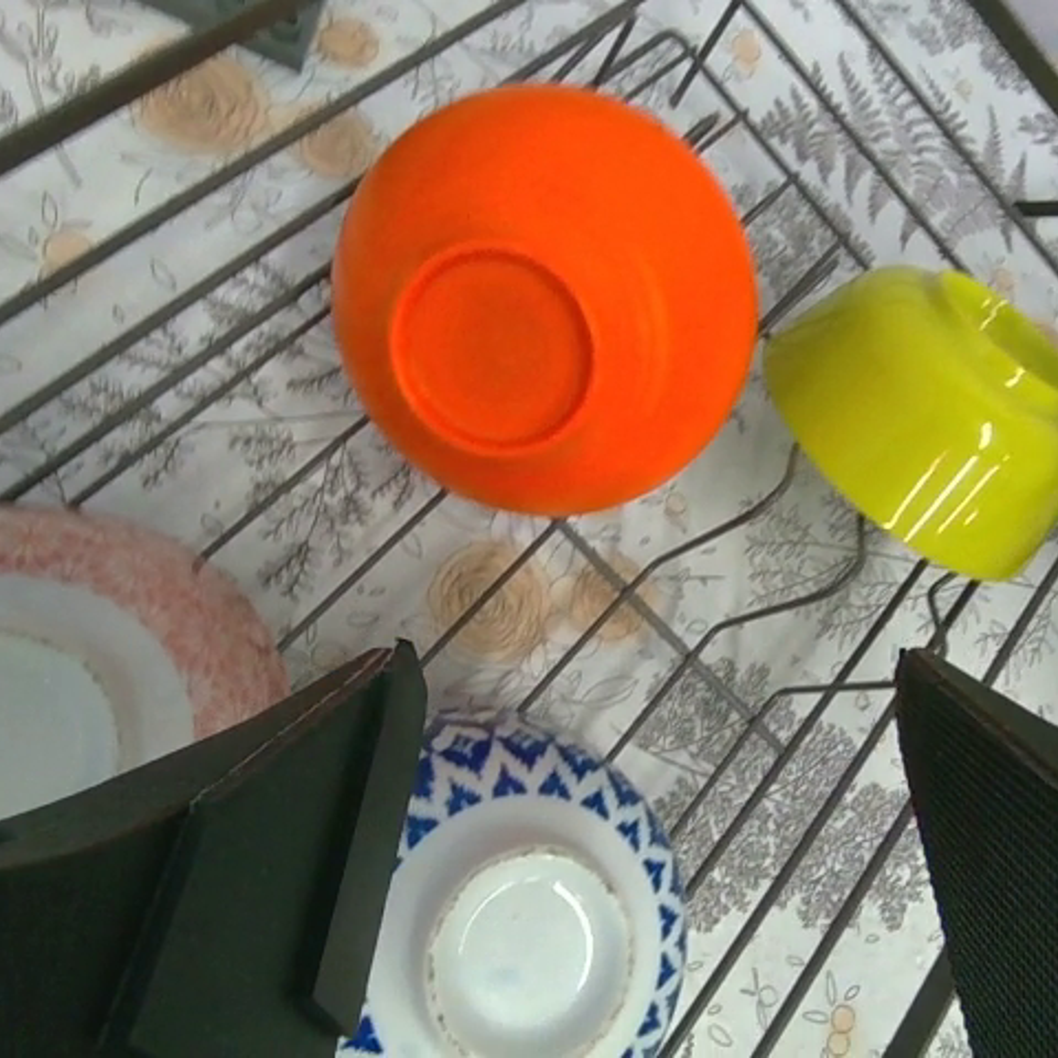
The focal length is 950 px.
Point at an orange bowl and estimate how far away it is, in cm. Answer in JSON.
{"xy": [541, 274], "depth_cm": 20.2}
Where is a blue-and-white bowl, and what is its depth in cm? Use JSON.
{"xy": [534, 926], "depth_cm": 20.8}
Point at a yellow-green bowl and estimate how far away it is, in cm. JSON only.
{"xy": [918, 380], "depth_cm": 26.5}
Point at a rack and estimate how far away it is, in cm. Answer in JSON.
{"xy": [631, 56], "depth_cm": 36.7}
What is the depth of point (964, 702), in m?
0.116
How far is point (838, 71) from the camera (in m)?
0.421
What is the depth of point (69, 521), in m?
0.206
